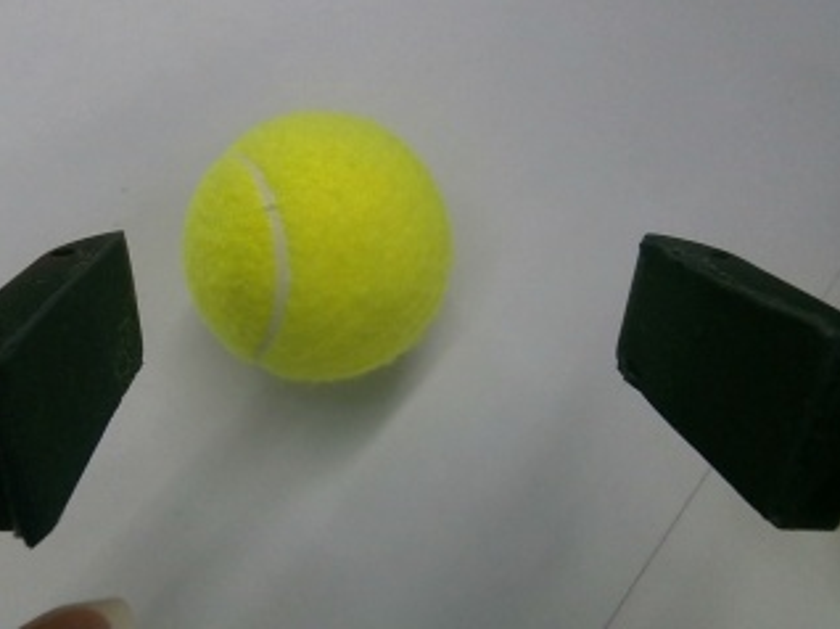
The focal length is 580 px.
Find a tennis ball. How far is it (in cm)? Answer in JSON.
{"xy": [318, 236], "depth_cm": 11.6}
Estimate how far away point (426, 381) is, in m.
0.169
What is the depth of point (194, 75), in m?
0.204
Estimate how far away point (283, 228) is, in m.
0.116
